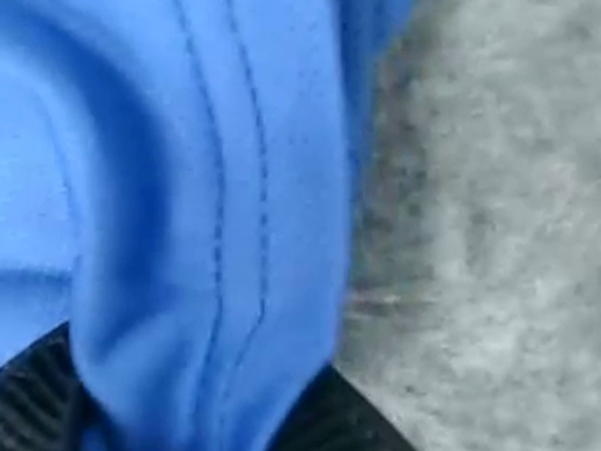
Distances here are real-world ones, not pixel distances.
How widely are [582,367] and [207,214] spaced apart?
6.1 centimetres

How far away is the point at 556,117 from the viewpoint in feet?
0.361

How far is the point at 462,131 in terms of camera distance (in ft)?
0.364

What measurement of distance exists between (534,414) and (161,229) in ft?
0.210

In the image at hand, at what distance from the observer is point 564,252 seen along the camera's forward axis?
11.7 centimetres

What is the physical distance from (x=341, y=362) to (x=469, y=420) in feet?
0.072

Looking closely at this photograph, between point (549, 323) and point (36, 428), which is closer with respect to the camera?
point (36, 428)

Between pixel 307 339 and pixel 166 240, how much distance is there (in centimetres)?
2.3

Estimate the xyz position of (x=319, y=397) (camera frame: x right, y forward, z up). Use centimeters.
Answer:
(0.3, 10.9, -2.3)

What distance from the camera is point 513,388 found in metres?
0.125

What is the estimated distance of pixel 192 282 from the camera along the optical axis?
4.33 inches

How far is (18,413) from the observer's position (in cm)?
10.0

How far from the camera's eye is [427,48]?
107 mm

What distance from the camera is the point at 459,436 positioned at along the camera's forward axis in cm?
12.9

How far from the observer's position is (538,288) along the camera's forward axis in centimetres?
11.9

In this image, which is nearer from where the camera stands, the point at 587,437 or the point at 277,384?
the point at 277,384

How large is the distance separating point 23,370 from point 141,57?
0.046 m

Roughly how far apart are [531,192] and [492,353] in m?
0.025

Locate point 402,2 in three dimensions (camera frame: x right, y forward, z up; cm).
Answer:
(1.3, 10.1, 2.8)

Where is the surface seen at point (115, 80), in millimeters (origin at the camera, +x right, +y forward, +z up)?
(-24, 104, 19)

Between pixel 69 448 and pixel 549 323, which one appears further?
pixel 549 323
